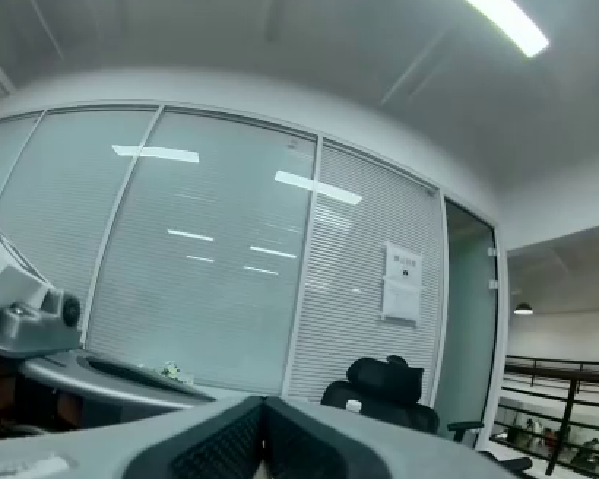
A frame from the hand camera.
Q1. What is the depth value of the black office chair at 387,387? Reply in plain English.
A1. Looking through the camera, the black office chair at 387,387 is about 773 mm away.

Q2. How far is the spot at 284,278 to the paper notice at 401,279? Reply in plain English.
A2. The paper notice at 401,279 lies at a distance from the spot at 284,278 of about 804 mm.

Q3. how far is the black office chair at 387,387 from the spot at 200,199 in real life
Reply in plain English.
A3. The real-world distance between the spot at 200,199 and the black office chair at 387,387 is approximately 1337 mm.

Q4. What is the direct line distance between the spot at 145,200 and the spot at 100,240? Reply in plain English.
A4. The spot at 145,200 and the spot at 100,240 sit about 344 mm from each other.

